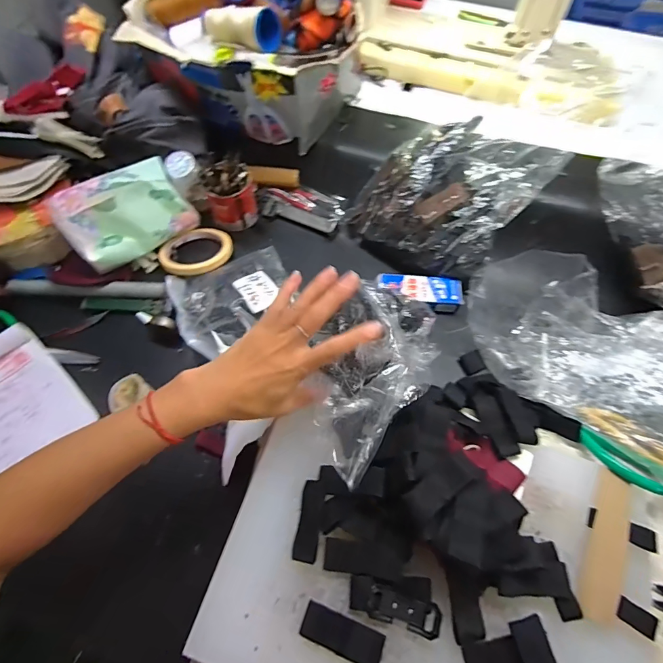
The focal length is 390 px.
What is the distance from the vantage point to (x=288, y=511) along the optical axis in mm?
360

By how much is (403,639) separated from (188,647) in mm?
174

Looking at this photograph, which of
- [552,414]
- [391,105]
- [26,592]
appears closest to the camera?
[26,592]

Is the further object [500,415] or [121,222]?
[121,222]

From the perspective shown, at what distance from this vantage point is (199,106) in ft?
1.680

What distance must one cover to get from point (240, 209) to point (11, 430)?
0.375m

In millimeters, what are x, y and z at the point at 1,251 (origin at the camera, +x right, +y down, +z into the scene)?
(-416, -101, 494)

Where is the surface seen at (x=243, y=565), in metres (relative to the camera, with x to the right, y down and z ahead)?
(-0.077, 0.204, 0.341)

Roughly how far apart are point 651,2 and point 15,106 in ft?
7.389

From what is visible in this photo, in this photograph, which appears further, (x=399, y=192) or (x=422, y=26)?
(x=422, y=26)

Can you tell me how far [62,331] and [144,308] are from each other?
0.322 feet

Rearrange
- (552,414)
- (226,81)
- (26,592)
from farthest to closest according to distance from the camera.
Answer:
(226,81) → (552,414) → (26,592)

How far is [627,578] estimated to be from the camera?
1.110ft

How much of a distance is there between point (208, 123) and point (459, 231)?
1.203 ft

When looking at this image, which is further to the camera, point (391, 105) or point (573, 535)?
point (391, 105)

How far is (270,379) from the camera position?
32.6 cm

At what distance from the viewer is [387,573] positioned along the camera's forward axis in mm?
330

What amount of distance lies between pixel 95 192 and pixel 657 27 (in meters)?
1.517

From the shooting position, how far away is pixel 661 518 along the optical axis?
1.236ft

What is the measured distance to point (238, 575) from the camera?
0.337 meters

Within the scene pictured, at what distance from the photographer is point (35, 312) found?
49.8 centimetres

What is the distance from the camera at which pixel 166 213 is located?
1.702 feet

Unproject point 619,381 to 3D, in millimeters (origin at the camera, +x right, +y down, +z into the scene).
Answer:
(320, 55, 435)
